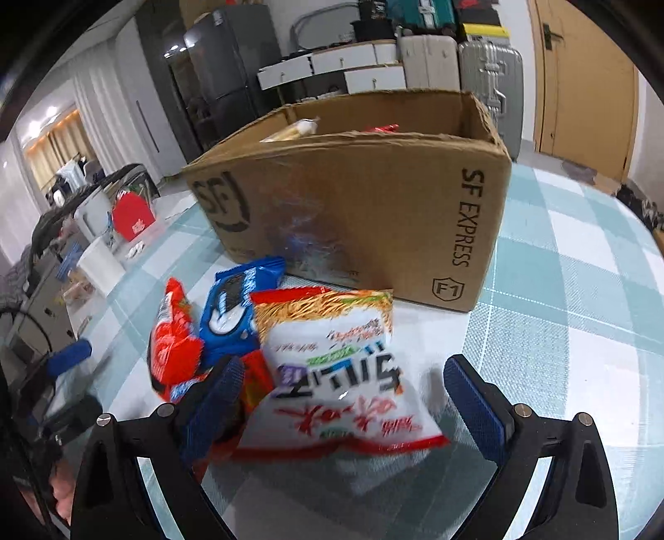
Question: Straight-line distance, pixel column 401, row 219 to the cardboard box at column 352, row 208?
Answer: ~1.0 in

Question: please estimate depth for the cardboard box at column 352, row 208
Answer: 5.0 in from the camera.

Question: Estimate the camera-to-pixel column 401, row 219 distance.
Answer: That's 4.8 in.

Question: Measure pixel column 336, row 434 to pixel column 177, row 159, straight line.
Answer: Around 142.3 in, point to point.

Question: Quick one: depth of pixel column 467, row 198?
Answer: Its depth is about 3.8 in.

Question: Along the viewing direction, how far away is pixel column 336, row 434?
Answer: I'd estimate 3.6 in.

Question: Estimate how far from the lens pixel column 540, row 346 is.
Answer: 5.1 in or so.

